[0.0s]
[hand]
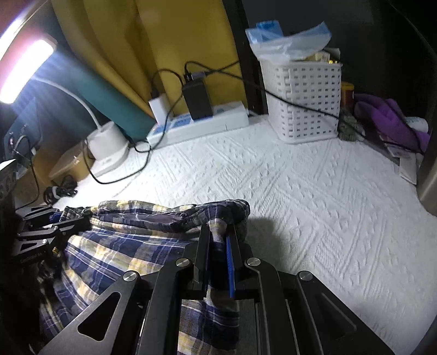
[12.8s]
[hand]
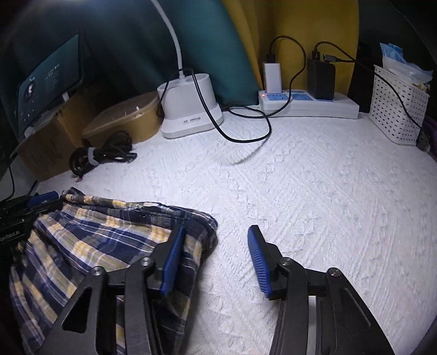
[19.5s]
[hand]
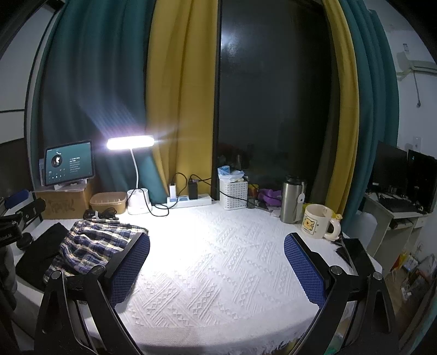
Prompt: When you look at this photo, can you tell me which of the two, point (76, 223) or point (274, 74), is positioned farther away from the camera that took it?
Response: point (274, 74)

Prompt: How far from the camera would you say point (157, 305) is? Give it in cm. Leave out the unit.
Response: 26.0

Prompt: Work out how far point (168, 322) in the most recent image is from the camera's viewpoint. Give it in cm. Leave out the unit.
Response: 22.8

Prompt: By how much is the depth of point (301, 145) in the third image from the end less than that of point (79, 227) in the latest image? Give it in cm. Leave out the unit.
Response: 15.4

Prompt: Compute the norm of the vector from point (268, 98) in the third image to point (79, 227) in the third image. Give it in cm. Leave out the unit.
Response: 83.6

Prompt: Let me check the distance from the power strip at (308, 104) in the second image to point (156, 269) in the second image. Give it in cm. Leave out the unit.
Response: 28.6

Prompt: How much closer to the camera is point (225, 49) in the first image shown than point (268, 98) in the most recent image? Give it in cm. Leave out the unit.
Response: 41.9

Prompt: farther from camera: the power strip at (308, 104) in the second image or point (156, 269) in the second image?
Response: power strip at (308, 104) in the second image

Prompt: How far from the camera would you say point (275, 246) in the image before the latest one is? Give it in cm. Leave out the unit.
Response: 9.4

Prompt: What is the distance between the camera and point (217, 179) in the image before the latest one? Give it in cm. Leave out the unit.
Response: 17.9

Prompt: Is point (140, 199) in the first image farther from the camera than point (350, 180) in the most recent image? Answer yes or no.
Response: no

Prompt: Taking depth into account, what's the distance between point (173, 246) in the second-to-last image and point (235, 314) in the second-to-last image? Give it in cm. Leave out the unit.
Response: 6.8

